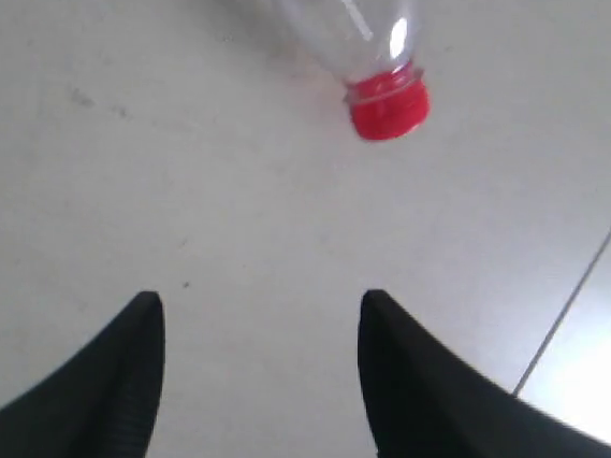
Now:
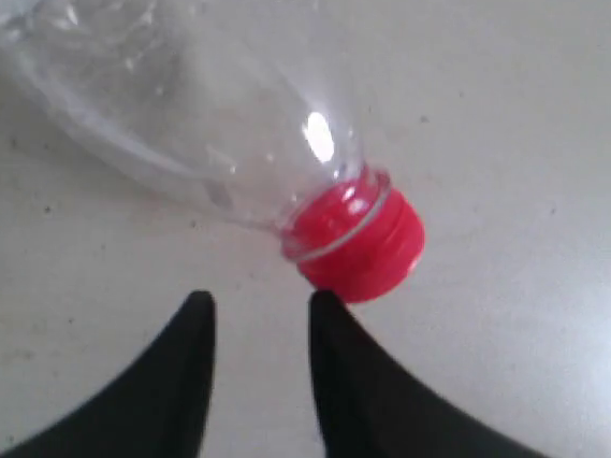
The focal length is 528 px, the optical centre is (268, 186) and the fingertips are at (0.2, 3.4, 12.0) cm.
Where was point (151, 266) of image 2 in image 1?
[264, 92]
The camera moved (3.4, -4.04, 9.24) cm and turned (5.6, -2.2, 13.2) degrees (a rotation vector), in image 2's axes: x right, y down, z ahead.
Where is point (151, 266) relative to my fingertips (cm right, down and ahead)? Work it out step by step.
Match in image 1: (264, 92)
Lens distortion: small
Corrected for the turn = (264, 92) rotated by (-5.6, 2.2, -13.2) degrees = (269, 145)
Shift in y = 145 - 266 = -121 px
Pixels from centre = 145 - 186 = -41 px
Depth = (focal length × move down - pixels from centre × move ahead) / shift = (528 × (-4.04) - (-41) × 9.24) / (-121) = (-2133.12 - (-378.84)) / (-121) = -1754.28 / (-121) = 14.5 cm
Right of the camera = (x - centre x) × depth / focal length = (151 - 268) × 14.5 / 528 = -3.2 cm
Down from the camera = (y - centre y) × depth / focal length = (266 - 186) × 14.5 / 528 = 2.2 cm
Offset = (right, down, depth) - fingertips = (-3.2, 2.2, 14.5) - (0.2, 3.4, 12.0) = (-3.4, -1.2, 2.5) cm
Is that point where the fingertips would close? no
